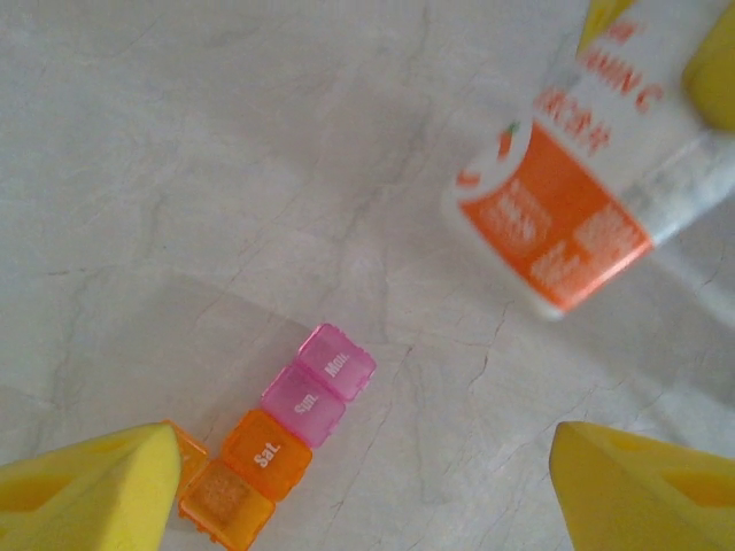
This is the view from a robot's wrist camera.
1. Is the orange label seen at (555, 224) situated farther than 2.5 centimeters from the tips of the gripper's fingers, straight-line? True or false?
true
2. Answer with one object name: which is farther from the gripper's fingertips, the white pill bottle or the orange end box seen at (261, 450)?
the orange end box
